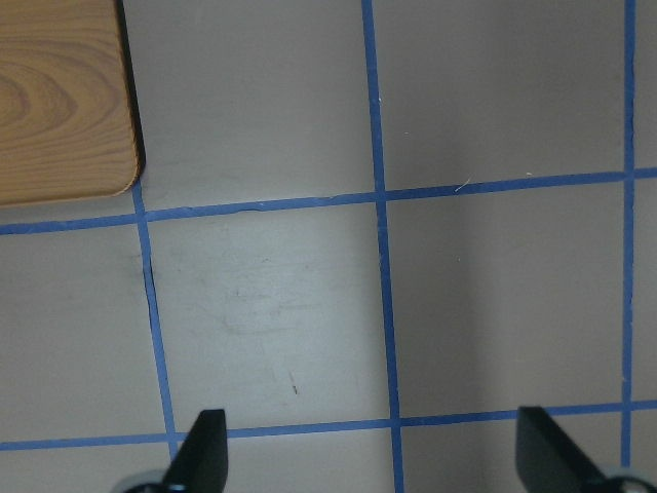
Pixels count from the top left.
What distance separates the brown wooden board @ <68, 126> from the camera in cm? 46.3
